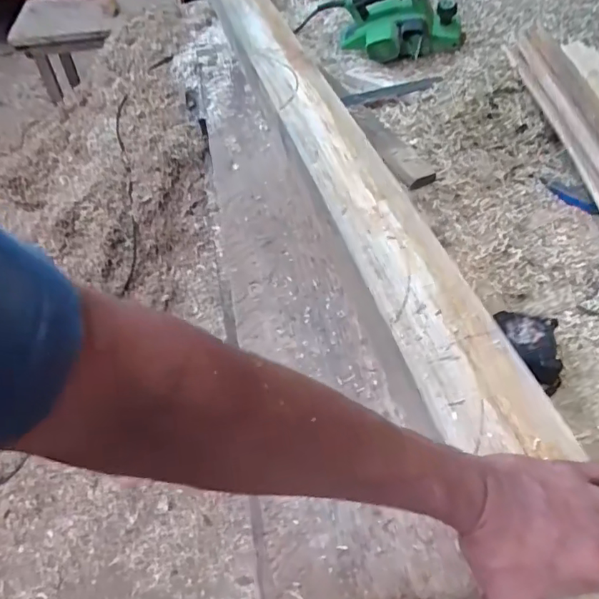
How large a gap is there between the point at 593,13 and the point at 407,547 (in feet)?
3.58

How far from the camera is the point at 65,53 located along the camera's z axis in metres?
2.11

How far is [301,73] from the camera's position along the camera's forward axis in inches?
36.55

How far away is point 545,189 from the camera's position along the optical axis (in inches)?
31.63

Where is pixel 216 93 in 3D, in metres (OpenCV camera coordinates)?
(-0.171, -0.434, 1.098)

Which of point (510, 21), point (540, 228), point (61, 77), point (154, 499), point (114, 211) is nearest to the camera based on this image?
point (540, 228)

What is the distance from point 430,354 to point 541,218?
396 millimetres

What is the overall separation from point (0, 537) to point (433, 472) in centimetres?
128.0

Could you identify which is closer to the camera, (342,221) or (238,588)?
(342,221)

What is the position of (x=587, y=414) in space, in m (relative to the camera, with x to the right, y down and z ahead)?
(0.309, 0.122, 0.534)

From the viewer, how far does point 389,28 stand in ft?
3.52

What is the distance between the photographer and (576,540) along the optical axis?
0.35 metres

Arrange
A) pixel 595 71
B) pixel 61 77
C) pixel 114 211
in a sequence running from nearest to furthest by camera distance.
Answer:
pixel 595 71 < pixel 114 211 < pixel 61 77

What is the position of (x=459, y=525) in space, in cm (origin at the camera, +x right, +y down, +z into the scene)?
(11.5, 16.1, 36.0)

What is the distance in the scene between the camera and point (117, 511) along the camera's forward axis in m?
1.26

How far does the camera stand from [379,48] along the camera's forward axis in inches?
42.67

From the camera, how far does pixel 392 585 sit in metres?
0.45

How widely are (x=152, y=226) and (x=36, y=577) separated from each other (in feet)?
2.98

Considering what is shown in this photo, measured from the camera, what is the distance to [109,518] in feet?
4.10

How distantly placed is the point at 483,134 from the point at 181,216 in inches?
36.60

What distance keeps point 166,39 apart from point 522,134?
1071 mm

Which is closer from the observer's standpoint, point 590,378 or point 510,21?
point 590,378

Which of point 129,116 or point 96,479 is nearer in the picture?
point 96,479
